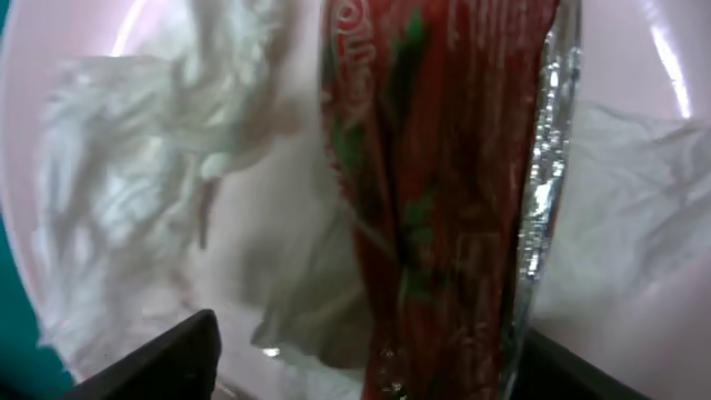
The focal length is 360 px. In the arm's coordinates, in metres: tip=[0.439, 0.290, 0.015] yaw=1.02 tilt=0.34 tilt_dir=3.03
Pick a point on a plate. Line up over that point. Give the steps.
Plate: pixel (668, 45)
Spot straight below the gripper: (354, 323)
Offset right in the picture: about 0.071 m
Offset up in the picture: about 0.072 m
Picture right, in the arm's axes = (cos(yaw), sin(yaw)) = (cos(1.02), sin(1.02)) = (0.523, 0.852)
Picture up, in the arm's axes = (-sin(yaw), cos(yaw)) = (-0.852, 0.523)
Move = offset right * picture right + offset up * picture up = 0.071 * (0.523, 0.852) + 0.072 * (-0.852, 0.523) = (-0.024, 0.098) m
Goal = tip + move = (0.439, 0.290) + (-0.024, 0.098) = (0.415, 0.388) m
Length of the move = sqrt((-0.024)^2 + 0.098^2) = 0.101 m
Already lined up (within 0.02 m)? 0.101 >= 0.02, so no
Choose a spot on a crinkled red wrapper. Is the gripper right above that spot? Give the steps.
Crinkled red wrapper: pixel (444, 166)
Spot straight below the gripper: (354, 323)
Offset right in the picture: about 0.021 m
Offset up in the picture: about 0.044 m
Picture right, in the arm's axes = (cos(yaw), sin(yaw)) = (cos(1.02), sin(1.02)) = (0.523, 0.852)
Picture up, in the arm's axes = (-sin(yaw), cos(yaw)) = (-0.852, 0.523)
Move = offset right * picture right + offset up * picture up = 0.021 * (0.523, 0.852) + 0.044 * (-0.852, 0.523) = (-0.027, 0.041) m
Goal = tip + move = (0.439, 0.290) + (-0.027, 0.041) = (0.412, 0.331) m
Length of the move = sqrt((-0.027)^2 + 0.041^2) = 0.049 m
Lined up (within 0.02 m)? 0.049 >= 0.02, so no
